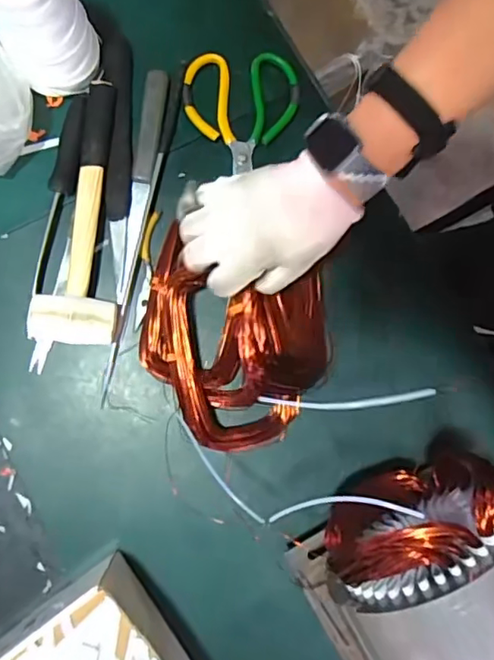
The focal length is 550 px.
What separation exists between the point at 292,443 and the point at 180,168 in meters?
0.30

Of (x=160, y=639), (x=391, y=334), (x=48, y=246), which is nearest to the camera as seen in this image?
(x=160, y=639)

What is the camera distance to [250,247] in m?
0.41

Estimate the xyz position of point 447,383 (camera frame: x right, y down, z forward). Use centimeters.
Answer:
(19.9, 5.0, 58.0)

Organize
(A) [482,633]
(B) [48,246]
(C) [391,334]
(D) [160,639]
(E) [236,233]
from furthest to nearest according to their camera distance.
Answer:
(C) [391,334] → (B) [48,246] → (D) [160,639] → (E) [236,233] → (A) [482,633]

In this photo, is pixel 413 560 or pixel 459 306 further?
pixel 459 306

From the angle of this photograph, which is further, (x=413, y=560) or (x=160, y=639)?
(x=160, y=639)

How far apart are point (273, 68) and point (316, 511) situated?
44.7 centimetres

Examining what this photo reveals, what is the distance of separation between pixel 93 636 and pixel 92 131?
478 millimetres

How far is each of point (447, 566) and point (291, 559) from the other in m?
0.19

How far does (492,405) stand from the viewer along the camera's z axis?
573 millimetres

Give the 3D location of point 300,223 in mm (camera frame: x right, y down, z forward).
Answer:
(38, -81, 409)

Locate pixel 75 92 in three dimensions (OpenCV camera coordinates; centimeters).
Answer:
(-18.1, -25.1, 54.5)

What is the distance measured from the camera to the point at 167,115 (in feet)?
1.81

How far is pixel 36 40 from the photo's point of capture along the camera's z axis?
47.4cm

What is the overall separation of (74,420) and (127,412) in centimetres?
5.3

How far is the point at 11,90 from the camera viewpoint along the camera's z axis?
498 mm

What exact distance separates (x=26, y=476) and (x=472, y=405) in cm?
44.1

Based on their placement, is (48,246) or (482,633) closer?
(482,633)

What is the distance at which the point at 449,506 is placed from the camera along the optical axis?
1.493 feet

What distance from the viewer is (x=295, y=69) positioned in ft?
1.86

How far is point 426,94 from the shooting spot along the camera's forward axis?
37.1 centimetres

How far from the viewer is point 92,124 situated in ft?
1.72
